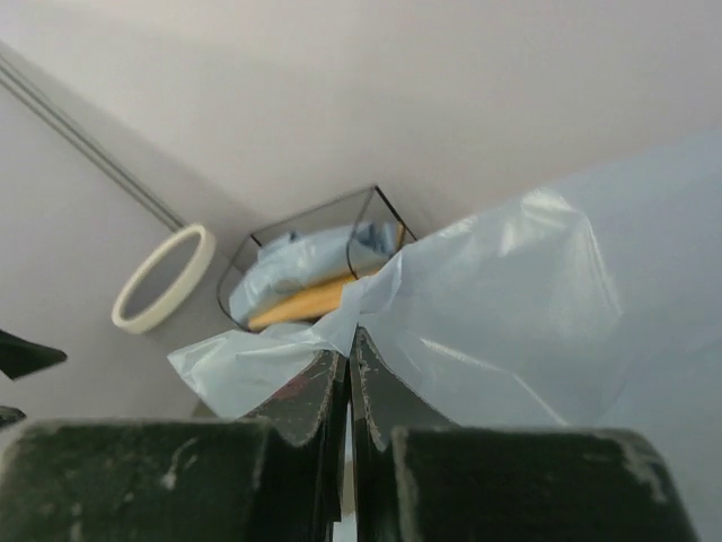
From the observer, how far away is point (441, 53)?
51.3 cm

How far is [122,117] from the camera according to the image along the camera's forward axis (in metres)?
0.846

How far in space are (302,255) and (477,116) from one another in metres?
0.320

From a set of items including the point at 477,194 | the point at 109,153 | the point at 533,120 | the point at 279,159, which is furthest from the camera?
the point at 109,153

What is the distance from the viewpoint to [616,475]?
0.031m

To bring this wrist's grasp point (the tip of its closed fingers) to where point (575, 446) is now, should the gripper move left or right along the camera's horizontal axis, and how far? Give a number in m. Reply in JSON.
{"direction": "right", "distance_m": 0.020}

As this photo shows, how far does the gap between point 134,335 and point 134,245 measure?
0.203 metres

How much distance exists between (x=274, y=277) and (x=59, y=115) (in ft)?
2.018

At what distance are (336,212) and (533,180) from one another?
309 mm

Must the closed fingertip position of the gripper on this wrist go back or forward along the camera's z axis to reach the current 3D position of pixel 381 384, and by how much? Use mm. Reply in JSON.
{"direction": "back", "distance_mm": 56}

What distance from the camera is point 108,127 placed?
88.6 cm

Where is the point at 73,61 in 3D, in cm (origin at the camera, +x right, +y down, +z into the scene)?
(-50.9, -37.8, 77.4)

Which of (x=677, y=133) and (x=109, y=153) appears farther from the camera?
(x=109, y=153)

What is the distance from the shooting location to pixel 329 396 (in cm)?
8.8

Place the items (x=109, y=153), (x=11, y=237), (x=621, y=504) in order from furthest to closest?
(x=109, y=153)
(x=11, y=237)
(x=621, y=504)

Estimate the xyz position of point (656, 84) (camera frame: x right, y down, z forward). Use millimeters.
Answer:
(304, -196, 450)

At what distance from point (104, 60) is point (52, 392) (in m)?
0.628

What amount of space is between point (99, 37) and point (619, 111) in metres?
0.772

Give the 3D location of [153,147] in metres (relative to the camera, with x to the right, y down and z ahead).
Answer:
(-0.415, -0.255, 0.881)

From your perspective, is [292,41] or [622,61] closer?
[622,61]

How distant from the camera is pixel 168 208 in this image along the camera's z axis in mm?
1040

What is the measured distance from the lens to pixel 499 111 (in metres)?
0.541

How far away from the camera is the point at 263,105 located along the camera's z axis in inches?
27.03

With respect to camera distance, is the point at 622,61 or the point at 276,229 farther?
the point at 276,229

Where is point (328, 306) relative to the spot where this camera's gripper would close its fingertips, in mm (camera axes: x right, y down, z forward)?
(-44, 28, 517)

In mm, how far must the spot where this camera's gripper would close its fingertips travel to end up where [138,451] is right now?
118

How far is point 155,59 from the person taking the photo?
2.293 feet
